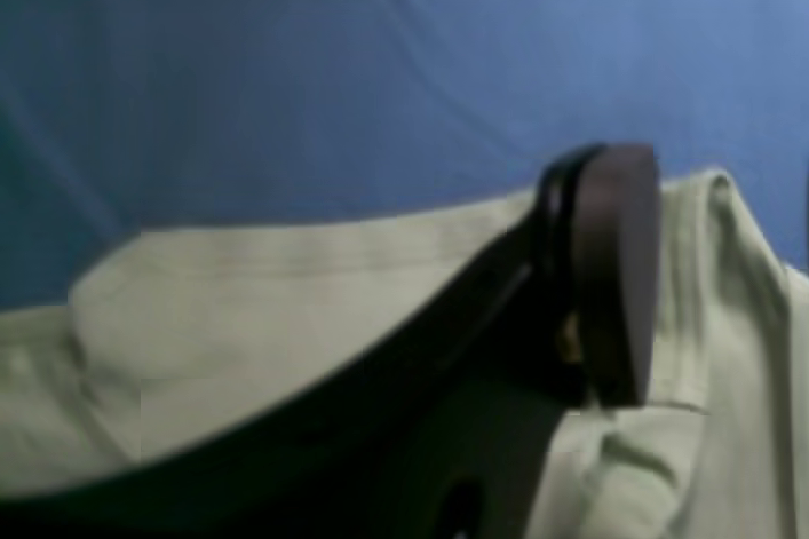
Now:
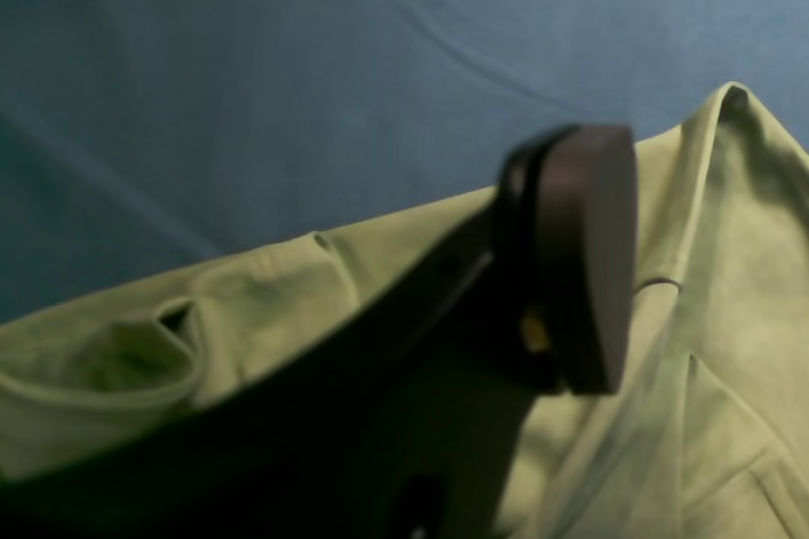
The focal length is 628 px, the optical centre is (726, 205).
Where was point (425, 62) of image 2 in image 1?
[405, 99]
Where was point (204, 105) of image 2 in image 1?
[178, 117]
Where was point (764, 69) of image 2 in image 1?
[758, 154]
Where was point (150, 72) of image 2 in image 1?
[131, 75]
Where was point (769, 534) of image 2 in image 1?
out of view
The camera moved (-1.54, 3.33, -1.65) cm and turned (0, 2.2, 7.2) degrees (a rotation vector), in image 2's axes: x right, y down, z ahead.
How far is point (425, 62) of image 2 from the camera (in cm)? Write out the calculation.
In image 1: (405, 99)
Lens distortion: small
With the camera's turn undone = (405, 99) rotated by (0, -2.2, -7.2) degrees = (363, 140)
Disparity in y = 140 - 62 = 78 px
Pixels from centre = 140 - 205 = -65 px
Depth = (focal length * move down - pixels from centre * move ahead) / disparity = (628 * 3.33 - (-65) * (-1.65)) / 78 = (2091.24 - 107.25) / 78 = 1983.99 / 78 = 25.4 cm
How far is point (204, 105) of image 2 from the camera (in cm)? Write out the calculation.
In image 1: (178, 117)
Lens distortion: small
With the camera's turn undone = (178, 117) rotated by (0, -2.2, -7.2) degrees = (127, 187)
Disparity in y = 187 - 105 = 82 px
Pixels from centre = 187 - 205 = -18 px
Depth = (focal length * move down - pixels from centre * move ahead) / disparity = (628 * 3.33 - (-18) * (-1.65)) / 82 = (2091.24 - 29.7) / 82 = 2061.54 / 82 = 25.1 cm
